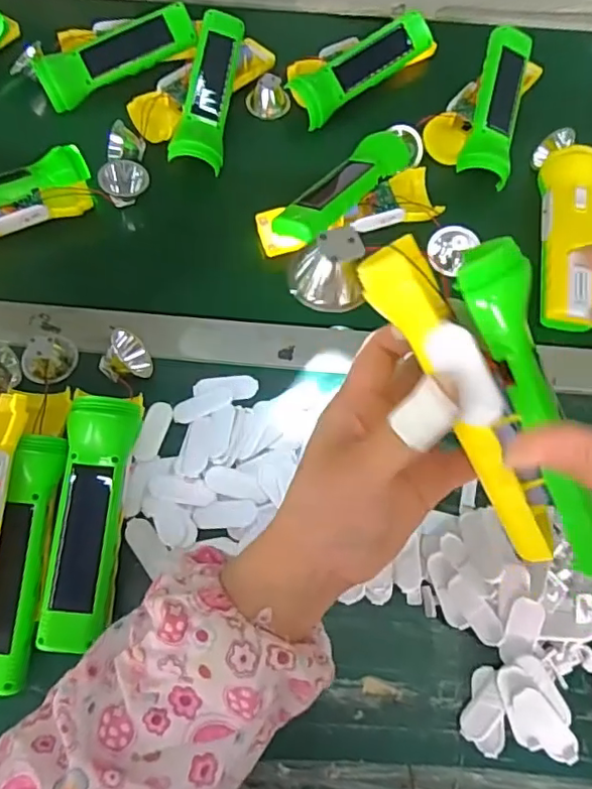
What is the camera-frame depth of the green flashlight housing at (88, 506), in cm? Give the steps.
Edge pixels: (108, 396), (72, 654)
Physical size across the view ≈ 17.6 cm
Size in pixels = √((108 − 72)² + (654 − 396)²) = 260 px
Focal length ≈ 580 px
Distance from the camera = focal length × physical size ÷ size in pixels = 580 × 17.6 ÷ 260 = 39.3 cm
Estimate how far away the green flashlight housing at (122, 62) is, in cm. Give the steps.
Edge pixels: (42, 89), (190, 16)
Physical size across the view ≈ 16.5 cm
Size in pixels = √((190 − 42)² + (89 − 16)²) = 165 px
Distance from the camera = focal length × physical size ÷ size in pixels = 580 × 16.5 ÷ 165 = 58.0 cm
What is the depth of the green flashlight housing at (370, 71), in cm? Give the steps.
Edge pixels: (299, 106), (430, 30)
Physical size across the view ≈ 15.4 cm
Size in pixels = √((430 − 299)² + (106 − 30)²) = 151 px
Distance from the camera = focal length × physical size ÷ size in pixels = 580 × 15.4 ÷ 151 = 59.2 cm
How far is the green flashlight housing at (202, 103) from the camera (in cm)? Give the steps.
Edge pixels: (231, 15), (193, 158)
Physical size across the view ≈ 14.3 cm
Size in pixels = √((231 − 193)² + (158 − 15)²) = 148 px
Distance from the camera = focal length × physical size ÷ size in pixels = 580 × 14.3 ÷ 148 = 56.0 cm
